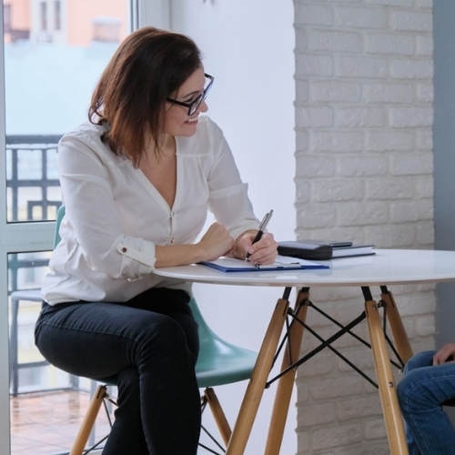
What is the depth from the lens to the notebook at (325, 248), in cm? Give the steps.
Edge pixels: (278, 250), (373, 250)
True size across the view ≈ 22.7 cm
Size in the image = 373 − 278 = 95 px
Focal length ≈ 1810 px
Distance = focal length × true size ÷ size in the image = 1810 × 22.7 ÷ 95 = 432.5 cm
